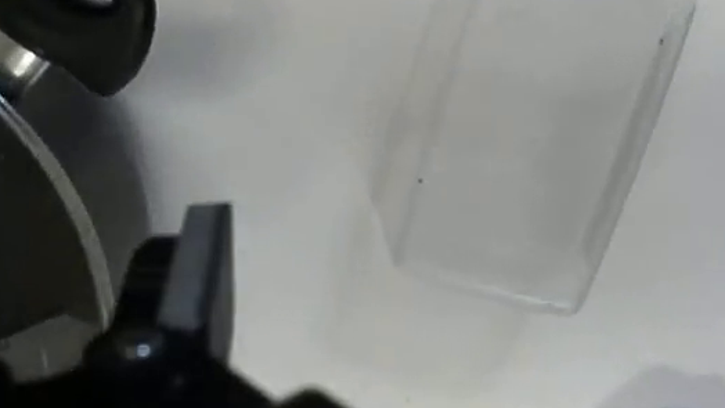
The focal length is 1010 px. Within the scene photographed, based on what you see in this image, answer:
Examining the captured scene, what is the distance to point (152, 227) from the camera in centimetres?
46.3

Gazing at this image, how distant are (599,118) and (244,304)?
0.182 meters

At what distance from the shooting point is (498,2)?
0.427 m

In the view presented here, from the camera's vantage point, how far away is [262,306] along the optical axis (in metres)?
0.474

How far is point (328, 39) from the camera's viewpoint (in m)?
0.434

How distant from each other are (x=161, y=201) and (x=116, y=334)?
34.8 centimetres

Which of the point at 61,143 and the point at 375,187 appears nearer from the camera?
the point at 61,143

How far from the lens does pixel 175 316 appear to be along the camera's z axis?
0.125 meters

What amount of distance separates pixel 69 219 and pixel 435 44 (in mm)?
170

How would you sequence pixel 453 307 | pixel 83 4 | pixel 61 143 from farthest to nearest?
pixel 453 307
pixel 61 143
pixel 83 4

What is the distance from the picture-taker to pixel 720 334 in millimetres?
479

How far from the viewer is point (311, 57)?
0.436 m

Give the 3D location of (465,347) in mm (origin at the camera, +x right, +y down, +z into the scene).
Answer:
(47, 66, 481)

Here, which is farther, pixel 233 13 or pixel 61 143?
pixel 233 13

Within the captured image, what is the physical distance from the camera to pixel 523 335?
1.570ft

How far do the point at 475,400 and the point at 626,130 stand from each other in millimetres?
146

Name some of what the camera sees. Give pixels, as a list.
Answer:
- clear rectangular plastic bowl [543, 118]

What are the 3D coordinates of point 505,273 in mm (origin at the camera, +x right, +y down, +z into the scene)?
(65, 31, 469)
